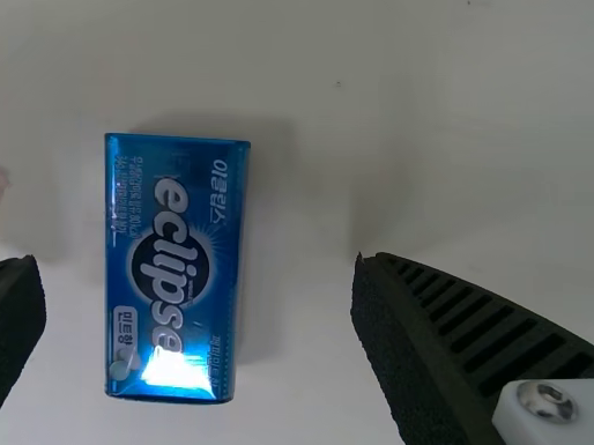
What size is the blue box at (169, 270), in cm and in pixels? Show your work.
Actual size: about 7.3 cm
Edge pixels: (162, 399), (178, 137)
Apparent size = sqrt((178 - 162)^2 + (399 - 137)^2) = 262 px
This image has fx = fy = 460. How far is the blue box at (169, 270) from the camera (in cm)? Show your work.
Depth = focal length * actual size / apparent size = 460 * 7.3 / 262 = 12.8 cm
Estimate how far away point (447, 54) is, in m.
0.132
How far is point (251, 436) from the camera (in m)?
0.159
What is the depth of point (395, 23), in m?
0.130
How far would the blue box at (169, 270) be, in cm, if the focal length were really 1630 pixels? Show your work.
Depth = focal length * actual size / apparent size = 1630 * 7.3 / 262 = 45.4 cm
